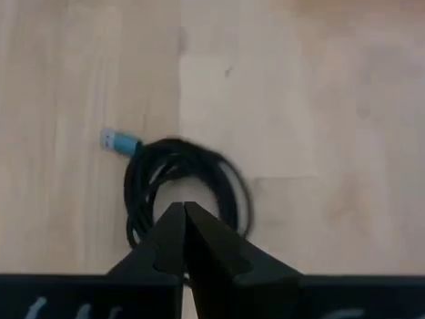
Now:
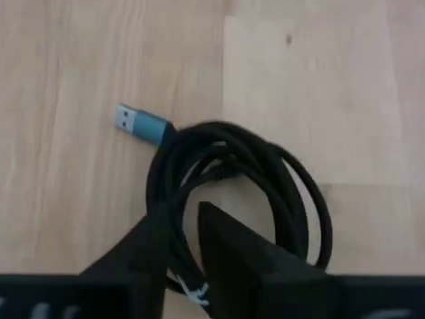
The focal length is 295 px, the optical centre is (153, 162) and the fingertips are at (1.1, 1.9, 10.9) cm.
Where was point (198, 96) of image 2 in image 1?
[162, 118]
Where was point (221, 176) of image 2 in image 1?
[177, 176]
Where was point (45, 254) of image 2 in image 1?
[53, 246]
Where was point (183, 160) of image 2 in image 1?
[149, 167]
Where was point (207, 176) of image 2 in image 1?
[166, 177]
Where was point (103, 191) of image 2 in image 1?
[93, 194]
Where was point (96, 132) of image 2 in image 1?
[85, 150]
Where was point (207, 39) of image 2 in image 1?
[166, 74]
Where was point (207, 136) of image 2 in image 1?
[163, 148]
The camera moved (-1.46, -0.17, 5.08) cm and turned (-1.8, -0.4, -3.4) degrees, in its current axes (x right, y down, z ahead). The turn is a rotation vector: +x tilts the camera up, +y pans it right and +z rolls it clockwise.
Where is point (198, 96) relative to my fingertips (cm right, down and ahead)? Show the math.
Same point in image 1: (162, 118)
Lens distortion: small
With the camera's turn undone = (162, 118) rotated by (1.8, 0.4, 3.4) degrees = (167, 109)
Disparity in x = 167 − 198 = -31 px
Pixels from centre = 167 − 153 = 14 px
Depth = (focal length × move right − pixels from centre × move ahead) ÷ disparity = (295 × (-1.46) − 14 × 5.08) ÷ (-31) = (-430.7 − 71.12) ÷ (-31) = -501.82 ÷ (-31) = 16.2 cm
Right of the camera = (x − centre x) × depth ÷ focal length = (198 − 153) × 16.2 ÷ 295 = 2.5 cm
Down from the camera = (y − centre y) × depth ÷ focal length = (96 − 162) × 16.2 ÷ 295 = -3.6 cm
From the fingertips = (right, down, depth) − fingertips = (2.5, -3.6, 16.2) − (1.1, 1.9, 10.9) = (1.4, -5.5, 5.3) cm
Between the fingers? no
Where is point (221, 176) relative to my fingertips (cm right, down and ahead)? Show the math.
Same point in image 1: (177, 176)
Lens distortion: small
With the camera's turn undone = (177, 176) rotated by (1.8, 0.4, 3.4) degrees = (178, 168)
Disparity in x = 178 − 221 = -43 px
Pixels from centre = 178 − 153 = 25 px
Depth = (focal length × move right − pixels from centre × move ahead) ÷ disparity = (295 × (-1.46) − 25 × 5.08) ÷ (-43) = (-430.7 − 127) ÷ (-43) = -557.7 ÷ (-43) = 13.0 cm
Right of the camera = (x − centre x) × depth ÷ focal length = (221 − 153) × 13.0 ÷ 295 = 3.0 cm
Down from the camera = (y − centre y) × depth ÷ focal length = (176 − 162) × 13.0 ÷ 295 = 0.6 cm
From the fingertips = (right, down, depth) − fingertips = (3.0, 0.6, 13.0) − (1.1, 1.9, 10.9) = (1.9, -1.3, 2.1) cm
Between the fingers? no
